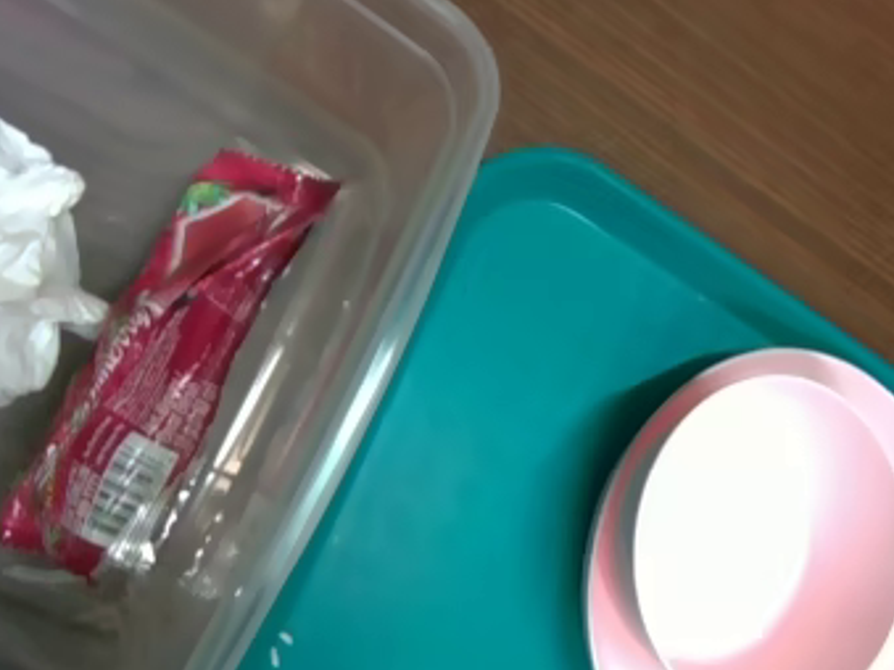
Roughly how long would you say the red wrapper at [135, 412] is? 131 mm.
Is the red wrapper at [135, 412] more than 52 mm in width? Nope.
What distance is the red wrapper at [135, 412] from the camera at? 246 mm.
